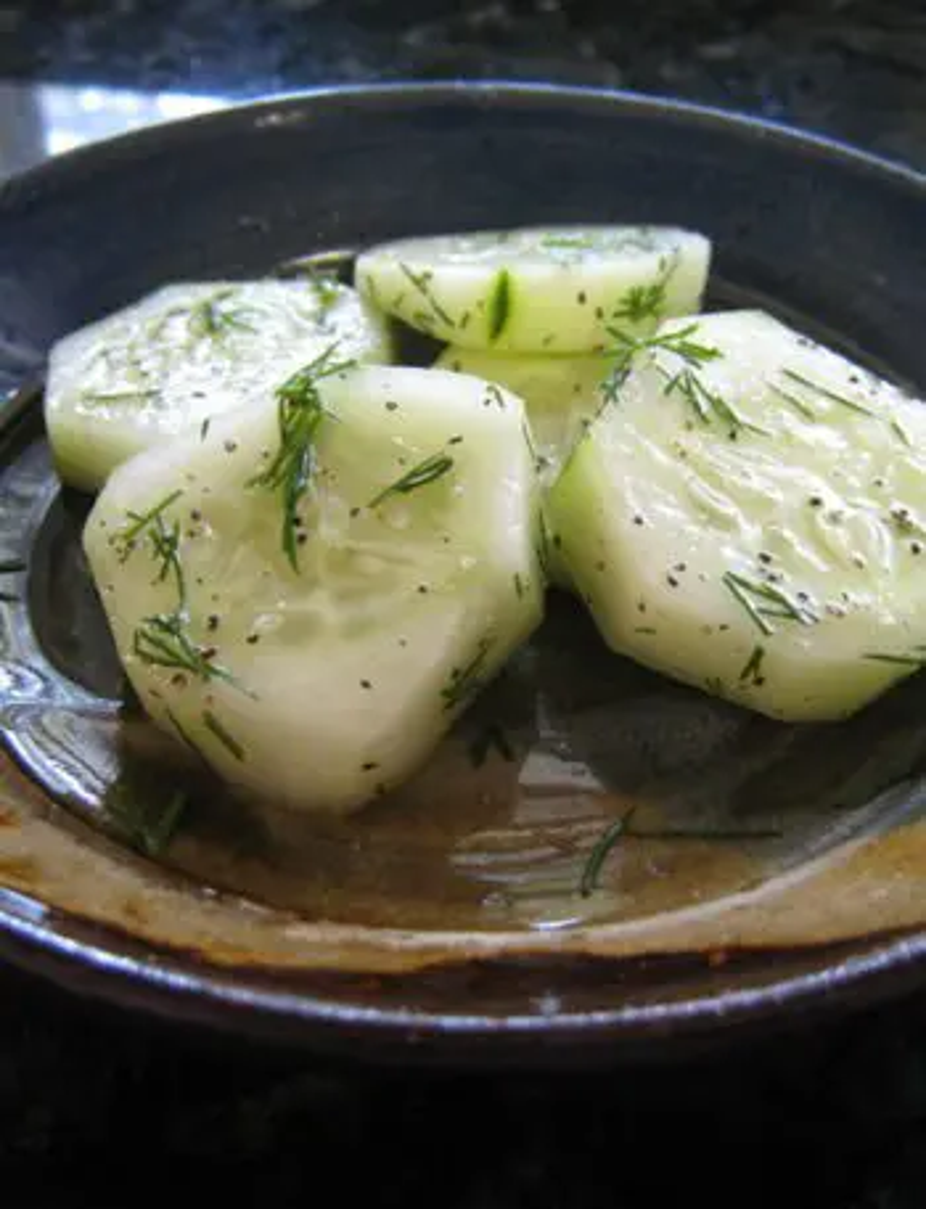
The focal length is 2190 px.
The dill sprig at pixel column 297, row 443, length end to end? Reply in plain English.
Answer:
Looks like 0.022 m.
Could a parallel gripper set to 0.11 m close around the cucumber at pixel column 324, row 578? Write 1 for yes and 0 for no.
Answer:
1
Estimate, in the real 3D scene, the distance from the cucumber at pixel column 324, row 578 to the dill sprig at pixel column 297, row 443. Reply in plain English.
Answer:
It comes to 0.014 m.
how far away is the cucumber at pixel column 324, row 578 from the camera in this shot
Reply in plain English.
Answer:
Roughly 0.216 m.
